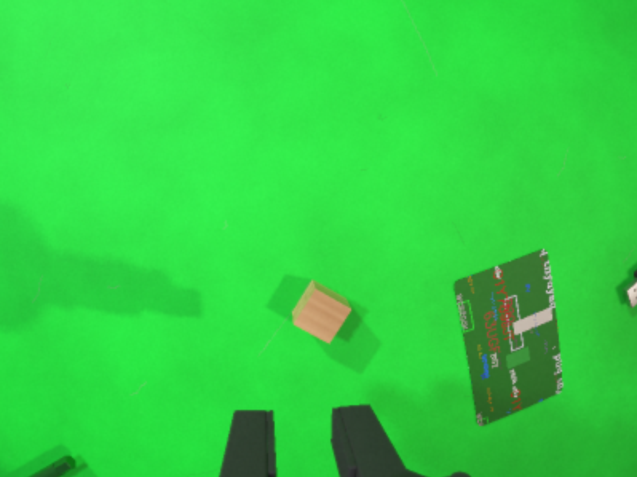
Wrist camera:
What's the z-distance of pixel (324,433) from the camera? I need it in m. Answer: about 0.230 m
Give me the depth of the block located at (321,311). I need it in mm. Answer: about 201 mm
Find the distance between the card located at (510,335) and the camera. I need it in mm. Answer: about 230 mm
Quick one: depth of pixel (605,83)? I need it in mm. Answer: about 217 mm
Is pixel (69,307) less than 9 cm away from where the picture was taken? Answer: no
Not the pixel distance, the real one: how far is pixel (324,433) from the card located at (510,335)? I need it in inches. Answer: about 4.2 in
